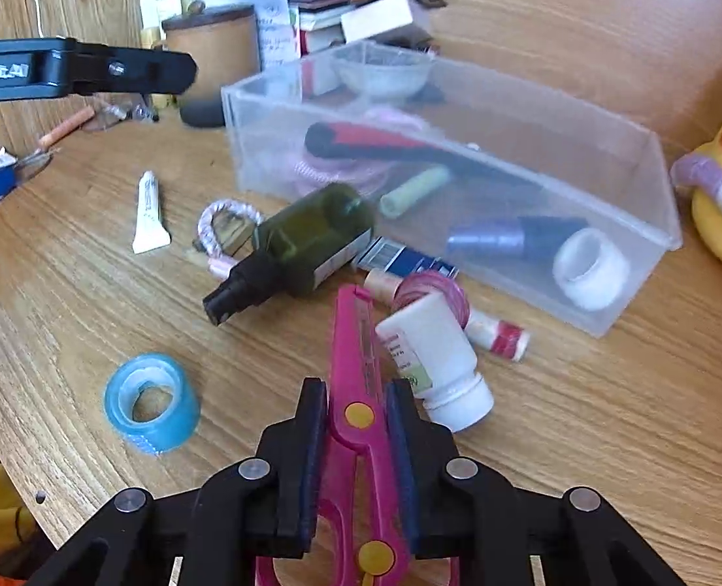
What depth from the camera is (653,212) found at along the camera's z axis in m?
0.172

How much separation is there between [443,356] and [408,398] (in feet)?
0.127

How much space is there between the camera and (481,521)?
6.2 cm

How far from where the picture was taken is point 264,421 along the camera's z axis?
0.515 feet

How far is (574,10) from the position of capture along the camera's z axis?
27.8 cm

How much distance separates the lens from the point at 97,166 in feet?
1.015

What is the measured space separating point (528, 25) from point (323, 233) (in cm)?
32.8

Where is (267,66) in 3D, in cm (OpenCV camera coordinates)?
(-9.8, -24.0, 37.2)

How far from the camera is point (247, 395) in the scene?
6.49 inches

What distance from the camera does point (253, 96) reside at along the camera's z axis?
209 millimetres

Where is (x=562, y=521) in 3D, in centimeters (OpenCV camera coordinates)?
(4.0, 4.5, 6.3)

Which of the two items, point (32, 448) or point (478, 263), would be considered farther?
point (478, 263)

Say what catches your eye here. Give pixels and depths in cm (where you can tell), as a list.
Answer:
- dark green spray bottle (308,239): 18.2 cm
- clear box (606,173)

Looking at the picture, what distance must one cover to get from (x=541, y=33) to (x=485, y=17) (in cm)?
6.0

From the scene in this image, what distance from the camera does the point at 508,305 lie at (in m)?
0.204

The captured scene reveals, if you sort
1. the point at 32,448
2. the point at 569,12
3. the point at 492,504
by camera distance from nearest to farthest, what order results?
the point at 492,504 < the point at 32,448 < the point at 569,12

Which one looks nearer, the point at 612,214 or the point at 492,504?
the point at 492,504

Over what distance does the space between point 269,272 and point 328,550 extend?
117 mm
